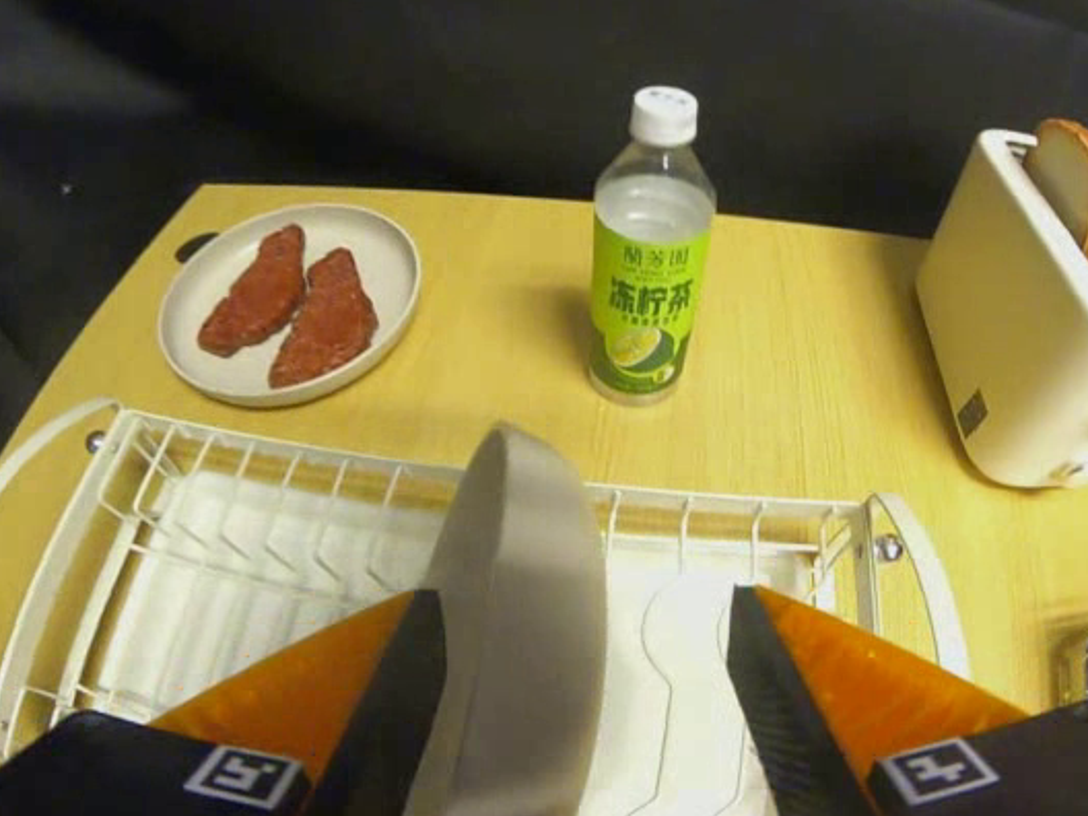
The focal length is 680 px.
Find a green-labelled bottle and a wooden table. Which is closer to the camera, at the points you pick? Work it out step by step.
Green-labelled bottle: at (652, 260), depth ≈ 31.8 cm
Wooden table: at (827, 363), depth ≈ 42.9 cm
Compare the depths: 31.8 < 42.9
Closer: green-labelled bottle
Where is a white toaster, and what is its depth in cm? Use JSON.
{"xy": [1043, 332], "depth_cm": 30.4}
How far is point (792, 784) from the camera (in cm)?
8.5
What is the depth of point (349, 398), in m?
0.40
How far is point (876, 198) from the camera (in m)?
0.61
